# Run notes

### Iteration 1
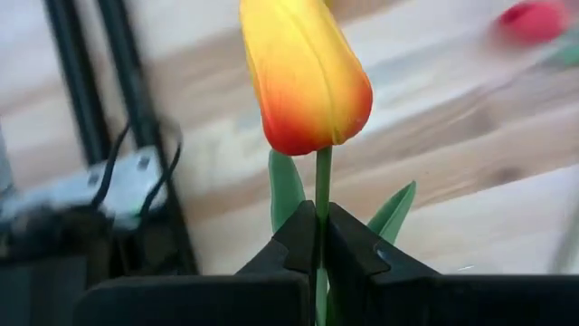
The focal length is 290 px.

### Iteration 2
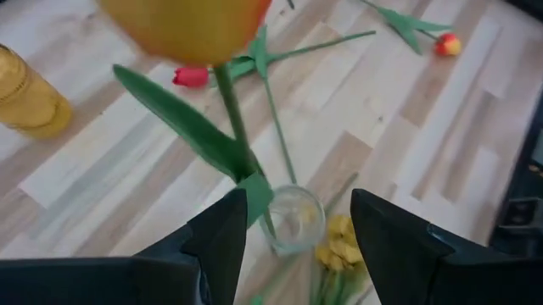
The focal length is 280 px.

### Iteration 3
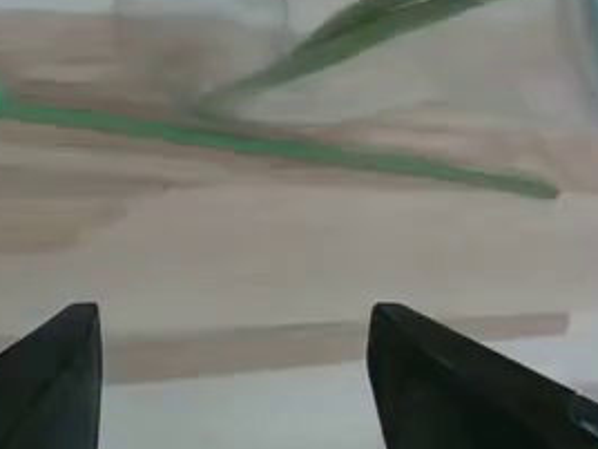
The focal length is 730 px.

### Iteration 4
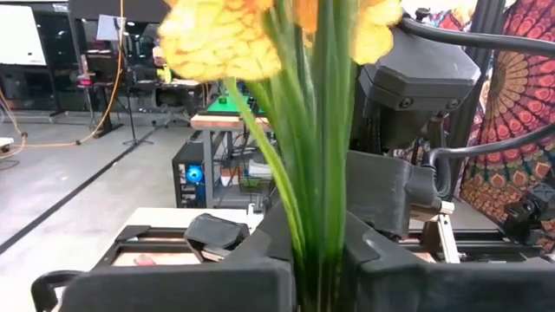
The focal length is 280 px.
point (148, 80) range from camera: 4019 millimetres.
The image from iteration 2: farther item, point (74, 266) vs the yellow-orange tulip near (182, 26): The yellow-orange tulip near (182, 26).
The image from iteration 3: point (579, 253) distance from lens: 291 millimetres.
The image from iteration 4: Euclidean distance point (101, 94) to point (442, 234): 4742 millimetres.
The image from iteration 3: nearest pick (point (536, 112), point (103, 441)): Point (103, 441).
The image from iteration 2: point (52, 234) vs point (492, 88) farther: Point (492, 88).
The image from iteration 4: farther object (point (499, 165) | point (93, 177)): Point (93, 177).
